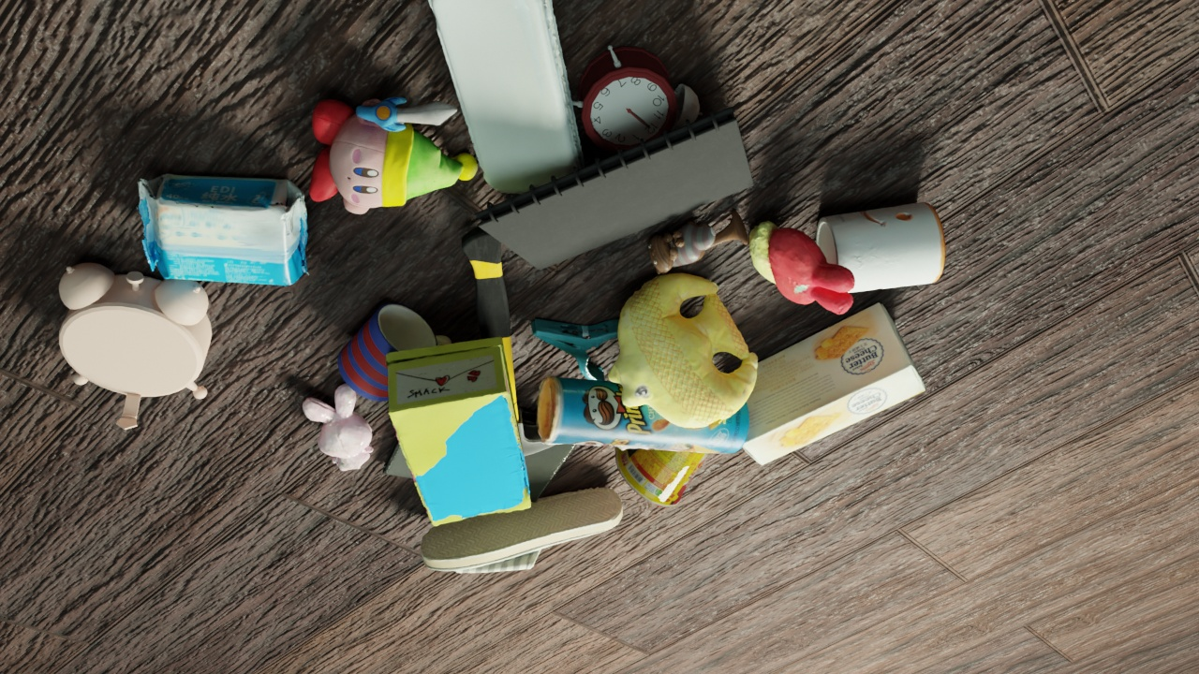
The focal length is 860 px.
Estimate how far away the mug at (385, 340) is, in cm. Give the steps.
Opposite edges: (350, 388), (421, 317)
Actual size ≈ 10.8 cm
Size in pixels = √((421 − 350)² + (388 − 317)²) = 100 px
Depth = focal length × actual size ÷ size in pixels = 860 × 10.8 ÷ 100 = 92.9 cm
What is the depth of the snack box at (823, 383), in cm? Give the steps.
Opposite edges: (742, 448), (913, 365)
Actual size ≈ 21.9 cm
Size in pixels = √((913 − 742)² + (448 − 365)²) = 190 px
Depth = focal length × actual size ÷ size in pixels = 860 × 21.9 ÷ 190 = 99.1 cm
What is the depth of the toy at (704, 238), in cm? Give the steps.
Opposite edges: (649, 257), (744, 223)
Actual size ≈ 10.1 cm
Size in pixels = √((744 − 649)² + (257 − 223)²) = 101 px
Depth = focal length × actual size ÷ size in pixels = 860 × 10.1 ÷ 101 = 86.0 cm
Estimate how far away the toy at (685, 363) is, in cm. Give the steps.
Opposite edges: (685, 273), (685, 428)
Actual size ≈ 16.4 cm
Size in pixels = 428 − 273 = 155 px
Depth = focal length × actual size ÷ size in pixels = 860 × 16.4 ÷ 155 = 91.0 cm
